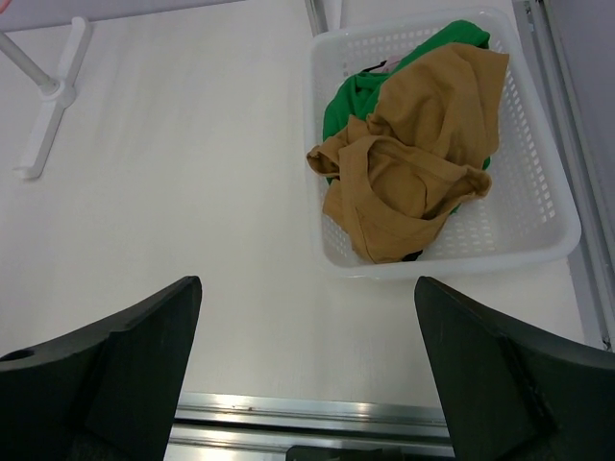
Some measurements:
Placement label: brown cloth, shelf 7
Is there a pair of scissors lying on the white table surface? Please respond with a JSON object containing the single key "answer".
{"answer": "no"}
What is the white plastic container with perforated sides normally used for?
It is normally used for holding and storing household items.
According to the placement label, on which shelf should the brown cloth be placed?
The brown cloth should be placed on shelf 7.
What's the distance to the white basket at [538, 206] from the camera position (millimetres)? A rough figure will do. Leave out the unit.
427
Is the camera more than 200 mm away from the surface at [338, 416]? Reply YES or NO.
YES.
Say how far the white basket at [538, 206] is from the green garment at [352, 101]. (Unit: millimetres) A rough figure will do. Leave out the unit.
249
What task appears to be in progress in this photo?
The gripper appears to be handling fabric items, either placing them into a container or taking them out of it.
